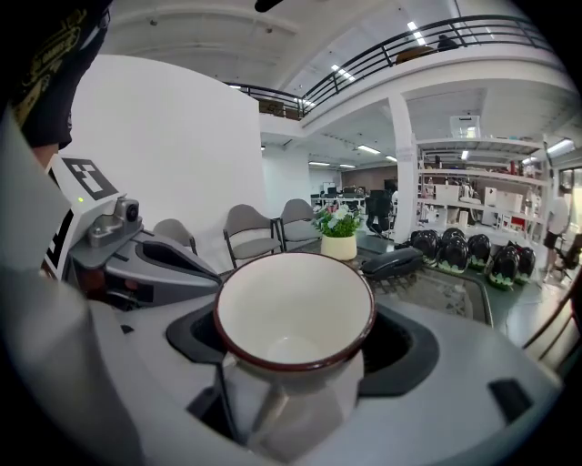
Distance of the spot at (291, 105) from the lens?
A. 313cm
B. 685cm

A.

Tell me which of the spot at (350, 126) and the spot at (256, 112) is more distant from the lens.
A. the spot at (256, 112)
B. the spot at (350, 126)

B.

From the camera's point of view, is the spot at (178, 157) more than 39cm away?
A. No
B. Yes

B.

